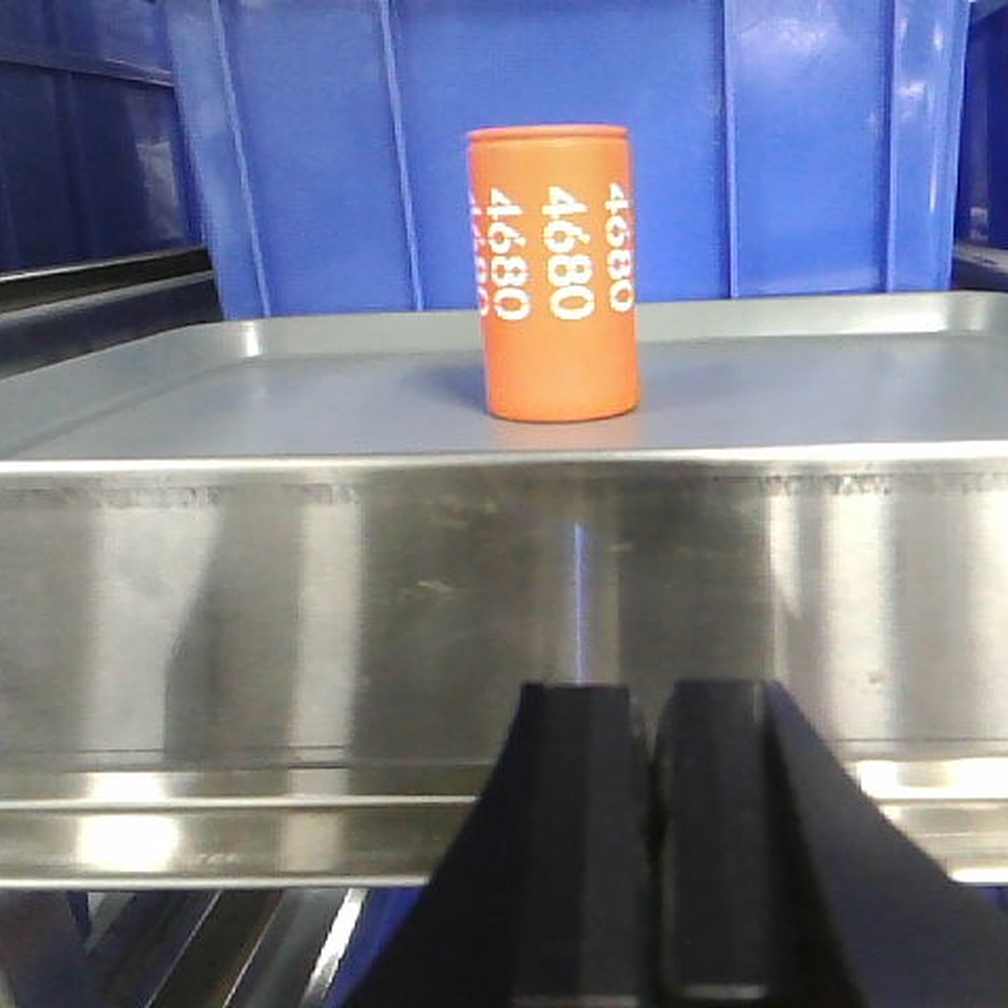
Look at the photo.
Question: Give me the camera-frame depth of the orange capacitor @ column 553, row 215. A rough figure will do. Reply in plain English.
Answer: The camera sees the orange capacitor @ column 553, row 215 at a depth of 0.28 meters.

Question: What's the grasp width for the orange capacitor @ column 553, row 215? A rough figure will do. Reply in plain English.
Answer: The orange capacitor @ column 553, row 215 has a width of 0.04 meters.

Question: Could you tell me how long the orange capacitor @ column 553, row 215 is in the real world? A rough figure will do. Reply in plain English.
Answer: Measured end to end, the orange capacitor @ column 553, row 215 is approximately 0.08 meters.

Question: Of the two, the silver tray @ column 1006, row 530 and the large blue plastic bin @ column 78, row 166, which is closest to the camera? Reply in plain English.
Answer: Looking at the silver tray @ column 1006, row 530 and the large blue plastic bin @ column 78, row 166, the camera sits closer to the silver tray.

